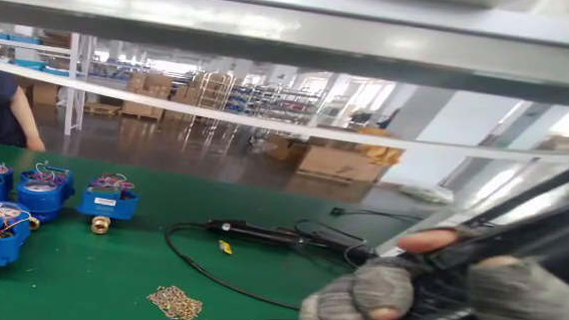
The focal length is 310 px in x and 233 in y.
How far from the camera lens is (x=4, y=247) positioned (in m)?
0.29

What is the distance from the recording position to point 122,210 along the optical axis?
56.1 centimetres

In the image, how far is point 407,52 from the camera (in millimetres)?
405

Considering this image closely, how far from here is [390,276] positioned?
16.3 cm

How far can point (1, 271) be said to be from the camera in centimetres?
32.3

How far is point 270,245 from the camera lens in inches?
28.28

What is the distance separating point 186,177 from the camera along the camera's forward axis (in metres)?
1.99

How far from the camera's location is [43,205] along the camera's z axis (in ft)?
1.53
